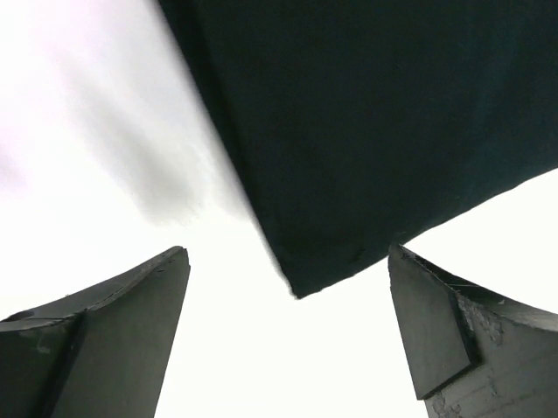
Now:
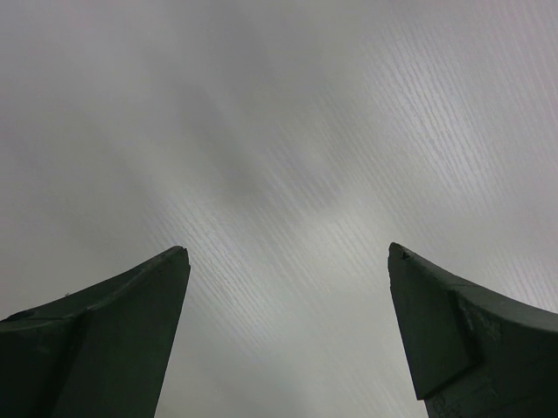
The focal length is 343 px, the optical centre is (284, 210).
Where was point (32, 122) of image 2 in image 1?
out of view
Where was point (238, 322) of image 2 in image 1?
hidden
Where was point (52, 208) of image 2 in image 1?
out of view
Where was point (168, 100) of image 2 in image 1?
out of view
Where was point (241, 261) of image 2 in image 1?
hidden
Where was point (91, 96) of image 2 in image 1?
out of view
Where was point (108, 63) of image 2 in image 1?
out of view
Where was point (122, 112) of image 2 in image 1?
out of view
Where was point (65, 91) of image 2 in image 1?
out of view
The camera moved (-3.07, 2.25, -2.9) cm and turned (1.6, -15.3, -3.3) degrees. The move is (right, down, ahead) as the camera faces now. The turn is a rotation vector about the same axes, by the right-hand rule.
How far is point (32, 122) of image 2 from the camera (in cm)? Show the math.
In image 1: out of view, so can't triangulate
Estimated depth: about 19.6 cm
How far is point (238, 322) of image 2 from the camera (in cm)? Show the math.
In image 1: hidden, so can't triangulate
Estimated depth: about 24.0 cm
